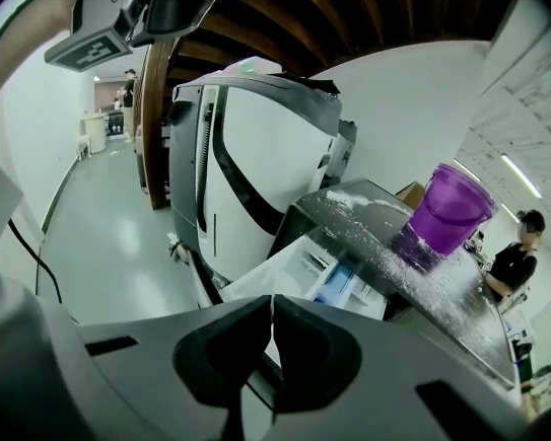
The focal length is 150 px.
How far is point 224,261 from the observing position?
658 millimetres

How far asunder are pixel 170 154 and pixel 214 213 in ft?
1.181

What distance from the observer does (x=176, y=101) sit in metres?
0.419

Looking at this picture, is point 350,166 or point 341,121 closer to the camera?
point 341,121

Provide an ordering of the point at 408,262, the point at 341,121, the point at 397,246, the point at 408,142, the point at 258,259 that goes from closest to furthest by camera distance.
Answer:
the point at 408,262, the point at 397,246, the point at 258,259, the point at 341,121, the point at 408,142

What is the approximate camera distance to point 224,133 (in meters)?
0.415

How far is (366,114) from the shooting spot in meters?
1.157

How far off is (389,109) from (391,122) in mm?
114

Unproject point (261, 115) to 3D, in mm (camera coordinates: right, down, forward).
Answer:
(-37, -277, 356)

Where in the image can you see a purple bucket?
[445, 209]

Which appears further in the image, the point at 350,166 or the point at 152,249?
the point at 350,166

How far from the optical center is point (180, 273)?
38.75 inches

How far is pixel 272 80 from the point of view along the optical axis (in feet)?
1.097

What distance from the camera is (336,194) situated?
1.025ft

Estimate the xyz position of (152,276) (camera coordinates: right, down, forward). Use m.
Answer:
(-0.882, 0.401, 0.890)

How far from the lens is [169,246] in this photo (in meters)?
1.083

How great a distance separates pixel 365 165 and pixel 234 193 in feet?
4.814

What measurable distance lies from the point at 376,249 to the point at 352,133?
44.85 inches
